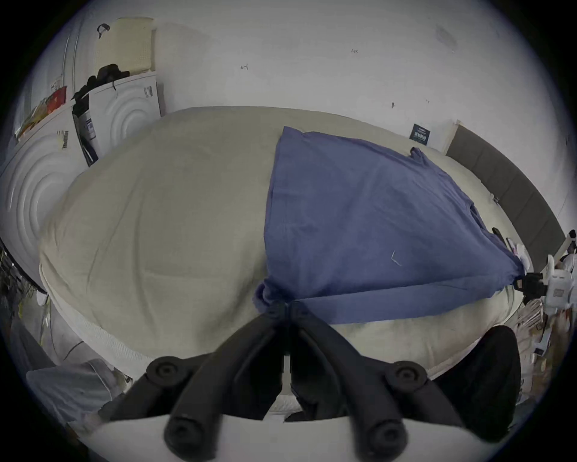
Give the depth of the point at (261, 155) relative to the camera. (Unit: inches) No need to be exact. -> About 13 inches.
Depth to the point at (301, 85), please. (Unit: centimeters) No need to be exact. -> About 79 centimeters.
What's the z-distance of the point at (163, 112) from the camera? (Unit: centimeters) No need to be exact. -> About 85 centimeters.
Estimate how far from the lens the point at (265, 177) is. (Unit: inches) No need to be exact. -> About 11 inches.
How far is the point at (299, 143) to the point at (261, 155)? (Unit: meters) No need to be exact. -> About 0.10 meters.
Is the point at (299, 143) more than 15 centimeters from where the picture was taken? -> Yep.
